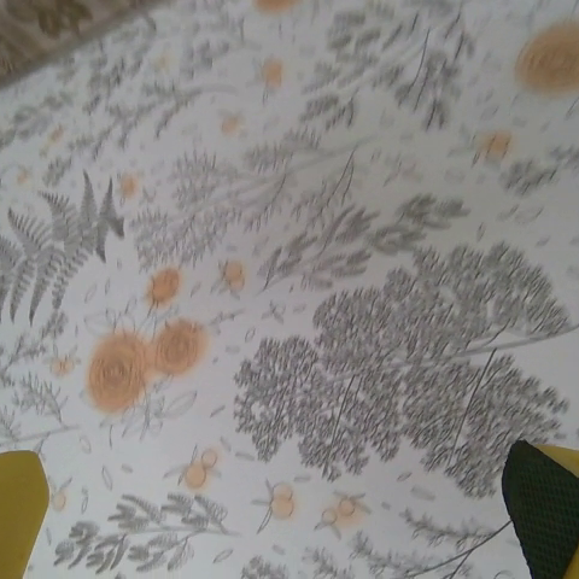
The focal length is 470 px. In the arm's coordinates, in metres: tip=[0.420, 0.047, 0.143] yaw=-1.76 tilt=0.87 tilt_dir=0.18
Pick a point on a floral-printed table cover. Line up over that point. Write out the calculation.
Floral-printed table cover: pixel (267, 262)
Spot straight below the gripper: (390, 463)
Offset right in the picture ≈ -0.054 m
Offset up in the picture ≈ 0.103 m
Picture right, in the arm's axes = (cos(yaw), sin(yaw)) = (cos(-1.76), sin(-1.76)) = (-0.188, -0.982)
Picture up, in the arm's axes = (-sin(yaw), cos(yaw)) = (0.982, -0.188)
Move = offset right * picture right + offset up * picture up = -0.054 * (-0.188, -0.982) + 0.103 * (0.982, -0.188) = (0.111, 0.034) m
New position = tip + move = (0.420, 0.047) + (0.111, 0.034) = (0.531, 0.081) m
Distance to move = sqrt(0.111^2 + 0.034^2) = 0.116 m
Lined up already (within 0.02 m)? 0.116 >= 0.02, so no
